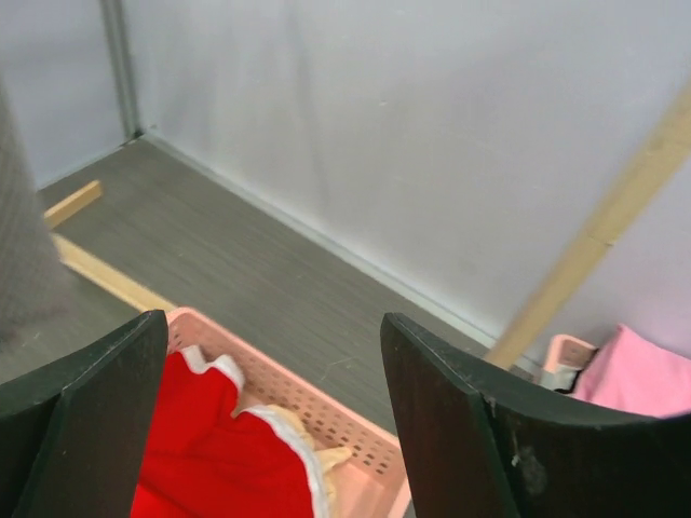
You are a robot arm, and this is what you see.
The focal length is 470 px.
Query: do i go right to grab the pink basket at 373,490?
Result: yes
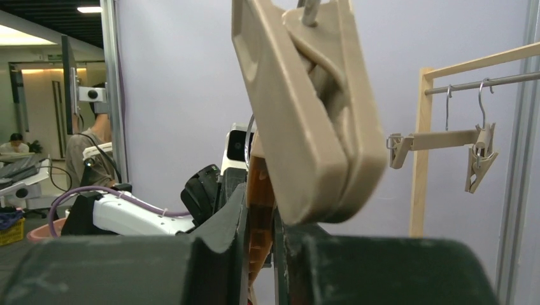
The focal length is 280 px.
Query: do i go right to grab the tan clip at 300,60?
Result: yes
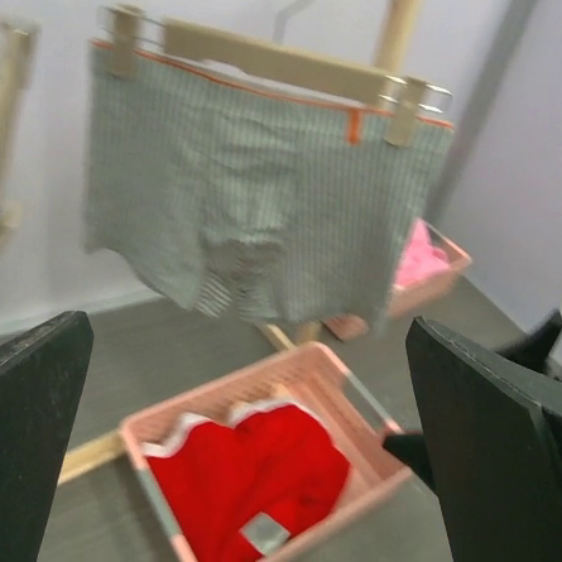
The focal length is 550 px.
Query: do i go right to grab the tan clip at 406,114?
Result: yes
